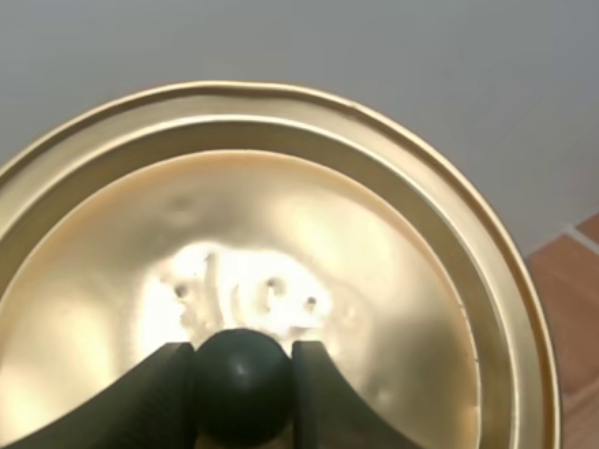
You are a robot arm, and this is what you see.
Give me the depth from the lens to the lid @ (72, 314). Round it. It's roughly 14 cm from the lens.
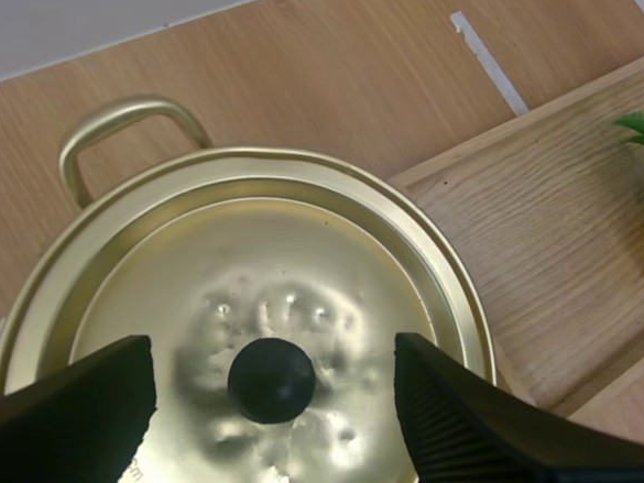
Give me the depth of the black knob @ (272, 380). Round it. It's roughly 12 cm from the lens.
